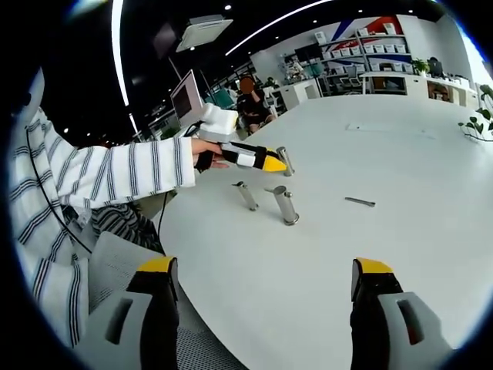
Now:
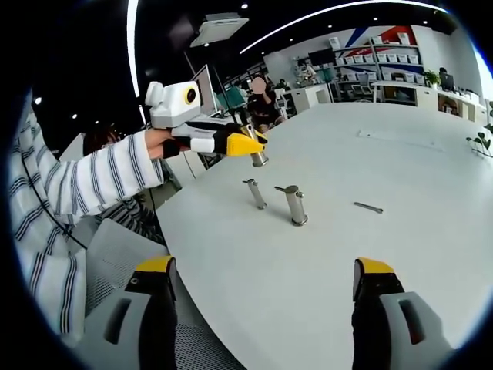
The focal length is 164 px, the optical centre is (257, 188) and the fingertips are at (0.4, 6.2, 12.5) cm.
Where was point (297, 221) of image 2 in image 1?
[289, 220]
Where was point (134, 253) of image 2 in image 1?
[133, 262]
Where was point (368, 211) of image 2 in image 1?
[360, 205]
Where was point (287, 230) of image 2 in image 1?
[280, 230]
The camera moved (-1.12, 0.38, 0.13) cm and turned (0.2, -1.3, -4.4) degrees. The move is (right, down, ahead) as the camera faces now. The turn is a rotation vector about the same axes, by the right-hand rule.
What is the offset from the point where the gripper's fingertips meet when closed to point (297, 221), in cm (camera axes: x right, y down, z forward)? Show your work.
In image 1: (289, 220)
Lens distortion: small
Corrected for the turn = (289, 220) rotated by (-0.2, 1.3, 4.4) degrees = (290, 223)
Parallax in x = 290 - 297 = -7 px, too small to triangulate
Depth by eye ≈ 24.2 cm
Right of the camera ≈ 6.2 cm
Down from the camera ≈ 5.0 cm
Offset = (right, down, depth) - fingertips = (6.2, 5.0, 24.2) - (0.4, 6.2, 12.5) = (5.8, -1.2, 11.7) cm
Would the fingertips close on that exact spot? no
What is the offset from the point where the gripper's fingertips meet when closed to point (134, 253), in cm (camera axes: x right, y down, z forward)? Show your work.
In image 1: (133, 262)
Lens distortion: too large to triangulate
Depth by eye ≈ 22.6 cm
Right of the camera ≈ -23.3 cm
Down from the camera ≈ 12.4 cm
Offset = (right, down, depth) - fingertips = (-23.3, 12.4, 22.6) - (0.4, 6.2, 12.5) = (-23.7, 6.2, 10.1) cm
Would the fingertips close on that exact spot? no
